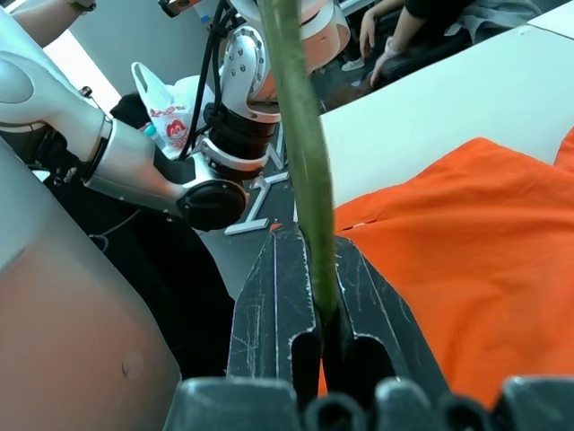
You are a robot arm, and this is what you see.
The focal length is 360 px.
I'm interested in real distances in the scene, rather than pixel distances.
Q1. Tell me how far it is between the spot at pixel (281,305) and the spot at pixel (284,234). Tell me briefly.
A1. About 0.021 metres, straight-line.

Q2. Compute the depth of the spot at pixel (533,355) in camera coordinates. Tell me briefly.
A2. Depth: 0.194 metres.

Q3. From the spot at pixel (243,120), how far is the spot at pixel (254,31)? Tell me briefly.
A3. About 0.070 metres apart.

Q4. Checking: how far is the spot at pixel (281,305) from my camera right now? Tell me briefly.
A4. I'd say 0.063 metres.

